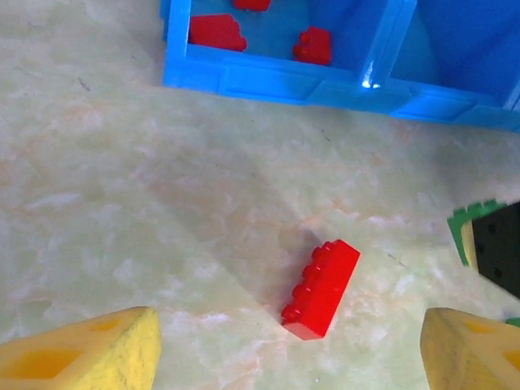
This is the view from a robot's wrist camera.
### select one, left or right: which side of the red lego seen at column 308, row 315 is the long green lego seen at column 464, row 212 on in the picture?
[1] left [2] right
2

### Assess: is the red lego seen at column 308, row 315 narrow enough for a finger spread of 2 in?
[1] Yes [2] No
1

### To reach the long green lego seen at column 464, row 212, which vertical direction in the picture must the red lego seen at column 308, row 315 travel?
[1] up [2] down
1

